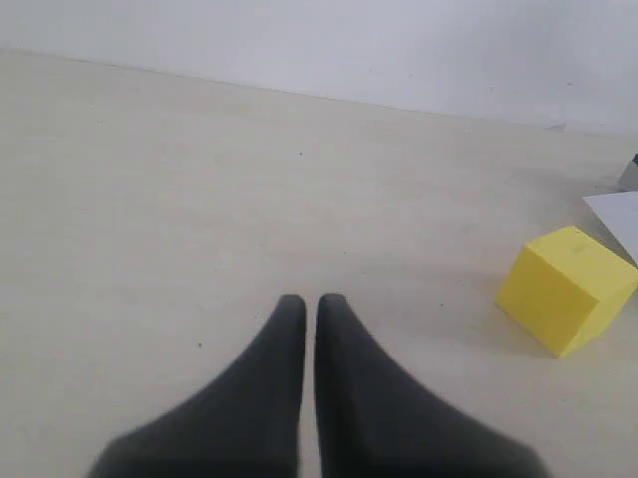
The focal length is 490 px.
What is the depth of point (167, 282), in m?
0.358
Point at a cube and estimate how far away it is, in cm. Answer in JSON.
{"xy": [566, 289], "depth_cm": 33.1}
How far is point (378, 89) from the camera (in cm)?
66.5
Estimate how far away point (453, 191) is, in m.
0.519
